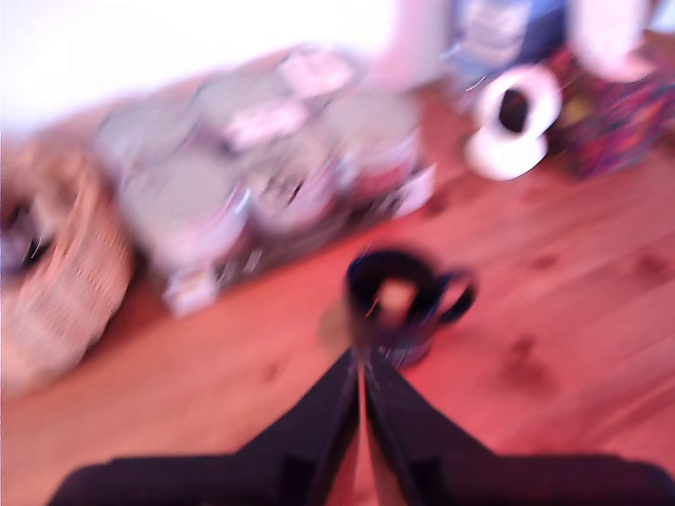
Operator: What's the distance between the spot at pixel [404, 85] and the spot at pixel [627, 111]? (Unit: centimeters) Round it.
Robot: Roughly 30 cm.
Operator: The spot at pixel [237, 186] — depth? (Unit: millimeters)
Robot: Depth: 433 mm.
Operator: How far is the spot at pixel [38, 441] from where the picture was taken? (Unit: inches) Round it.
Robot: 16 in, roughly.
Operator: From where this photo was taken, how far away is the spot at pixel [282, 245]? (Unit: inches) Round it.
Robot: The camera is 19 in from the spot at pixel [282, 245].
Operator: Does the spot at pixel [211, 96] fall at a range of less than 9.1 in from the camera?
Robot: no
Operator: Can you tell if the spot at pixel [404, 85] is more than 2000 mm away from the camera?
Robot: no
